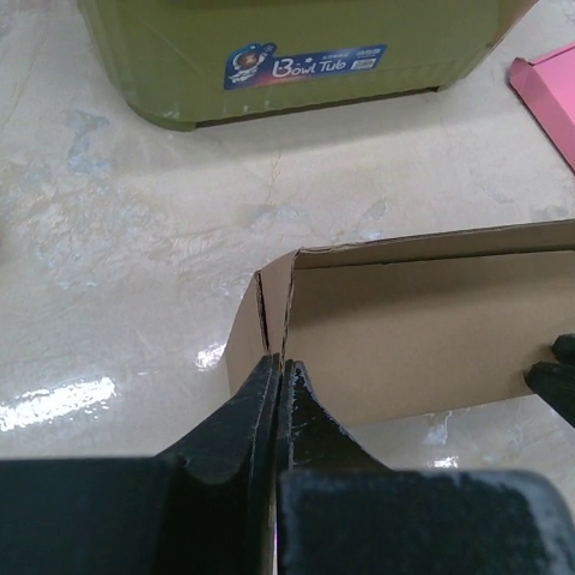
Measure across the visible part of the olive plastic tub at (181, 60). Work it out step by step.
Physical span ~ 30.4 cm
Edge pixels: (104, 65), (476, 65)
Span in the image = 476 - 104 = 372 px
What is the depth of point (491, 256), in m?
0.196
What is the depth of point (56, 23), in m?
0.379
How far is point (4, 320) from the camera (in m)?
0.313
